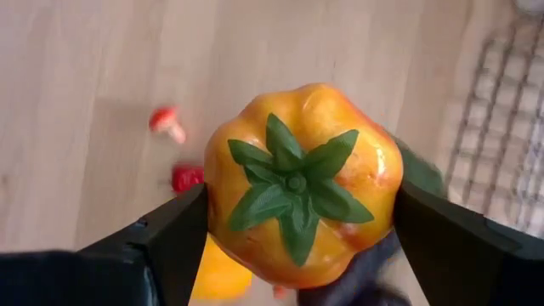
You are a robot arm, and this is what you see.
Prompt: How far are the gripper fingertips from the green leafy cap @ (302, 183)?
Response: About 1.8 cm straight-line.

